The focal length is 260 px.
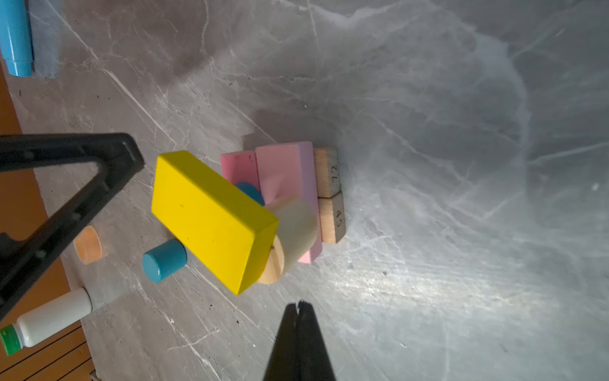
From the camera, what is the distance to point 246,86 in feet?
0.560

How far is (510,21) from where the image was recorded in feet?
0.318

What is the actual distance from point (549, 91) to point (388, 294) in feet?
0.380

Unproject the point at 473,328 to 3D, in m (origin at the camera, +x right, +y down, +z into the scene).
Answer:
(0.084, 0.063, 0.135)

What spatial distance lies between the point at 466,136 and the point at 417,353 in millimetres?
116

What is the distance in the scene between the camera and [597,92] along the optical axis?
0.299ft

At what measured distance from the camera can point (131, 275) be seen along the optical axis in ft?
1.143

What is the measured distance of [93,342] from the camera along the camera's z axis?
52.7 centimetres

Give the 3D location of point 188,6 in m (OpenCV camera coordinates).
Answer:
(-0.086, -0.128, 0.180)

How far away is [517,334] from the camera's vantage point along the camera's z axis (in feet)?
0.411

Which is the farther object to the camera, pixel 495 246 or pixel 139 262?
pixel 139 262

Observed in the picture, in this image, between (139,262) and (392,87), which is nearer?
(392,87)

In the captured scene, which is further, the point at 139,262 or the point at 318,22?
the point at 139,262

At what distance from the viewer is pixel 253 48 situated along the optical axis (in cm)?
16.0

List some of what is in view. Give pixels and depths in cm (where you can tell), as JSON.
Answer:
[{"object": "tower", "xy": [214, 217], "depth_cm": 10.1}, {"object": "pale cylinder", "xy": [296, 231], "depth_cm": 12.0}, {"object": "blue cylinder", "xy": [250, 191]}]

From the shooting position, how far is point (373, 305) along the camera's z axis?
0.162m

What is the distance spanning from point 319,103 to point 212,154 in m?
0.104

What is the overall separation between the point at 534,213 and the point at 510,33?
0.069 m
